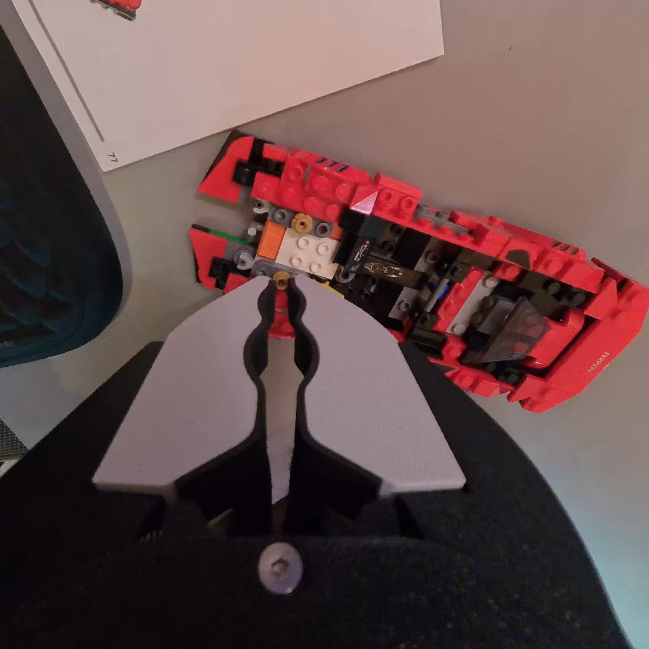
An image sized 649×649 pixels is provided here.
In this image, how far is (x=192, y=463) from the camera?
0.217ft

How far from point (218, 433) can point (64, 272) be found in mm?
113

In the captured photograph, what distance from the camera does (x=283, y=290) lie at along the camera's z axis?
0.152 meters

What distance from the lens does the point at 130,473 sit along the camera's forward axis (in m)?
0.064

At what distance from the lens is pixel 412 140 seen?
0.140m

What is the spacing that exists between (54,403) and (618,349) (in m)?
0.265

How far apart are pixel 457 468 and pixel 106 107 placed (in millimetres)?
152

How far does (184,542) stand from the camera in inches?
2.07

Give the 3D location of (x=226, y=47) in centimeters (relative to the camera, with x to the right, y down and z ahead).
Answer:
(-3.3, -9.1, 11.7)

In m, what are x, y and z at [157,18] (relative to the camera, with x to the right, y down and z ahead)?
(-0.054, -0.098, 0.111)

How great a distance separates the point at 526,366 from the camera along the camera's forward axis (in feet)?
0.555

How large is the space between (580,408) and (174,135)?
242 mm

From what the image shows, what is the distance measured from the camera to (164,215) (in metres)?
0.146

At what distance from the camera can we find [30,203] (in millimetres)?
123

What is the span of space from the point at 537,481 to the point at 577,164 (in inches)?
5.18

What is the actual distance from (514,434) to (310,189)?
0.625 ft

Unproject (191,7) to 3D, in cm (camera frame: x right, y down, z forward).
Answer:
(-4.2, -10.0, 11.0)

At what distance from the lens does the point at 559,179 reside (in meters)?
0.152
